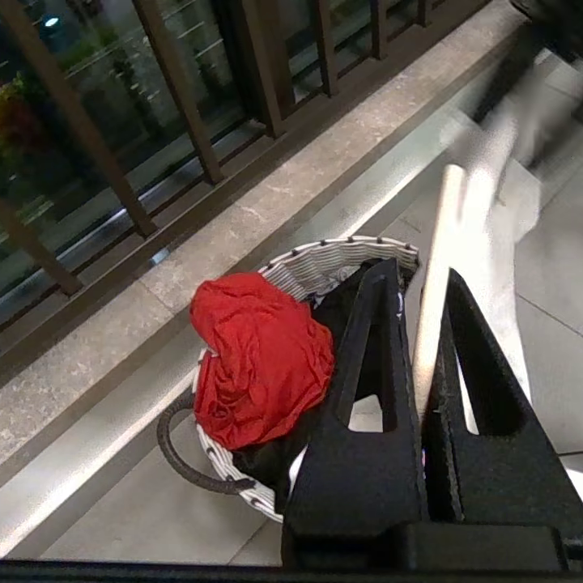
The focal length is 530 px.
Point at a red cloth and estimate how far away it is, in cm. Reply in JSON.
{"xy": [264, 377], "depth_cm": 60.9}
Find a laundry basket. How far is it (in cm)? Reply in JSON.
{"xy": [308, 272], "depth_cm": 76.4}
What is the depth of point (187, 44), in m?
0.691
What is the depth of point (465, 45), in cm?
102.2
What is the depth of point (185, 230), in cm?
79.3
